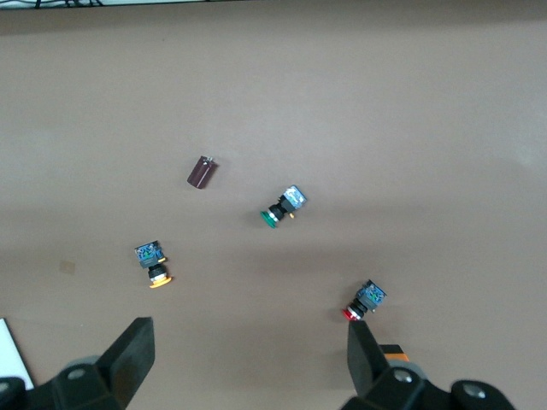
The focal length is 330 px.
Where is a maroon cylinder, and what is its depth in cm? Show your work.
Pixel: (203, 170)
Endpoints: (194, 186), (211, 157)
Span in the image = √((211 − 194)² + (186 − 157)²) = 34 px
Physical span ≈ 5.8 cm
Depth = focal length × physical span ÷ span in the image = 330 × 5.8 ÷ 34 = 56.3 cm
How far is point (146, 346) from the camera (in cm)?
14.5
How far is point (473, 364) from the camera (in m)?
0.60
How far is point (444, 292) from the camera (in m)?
0.59
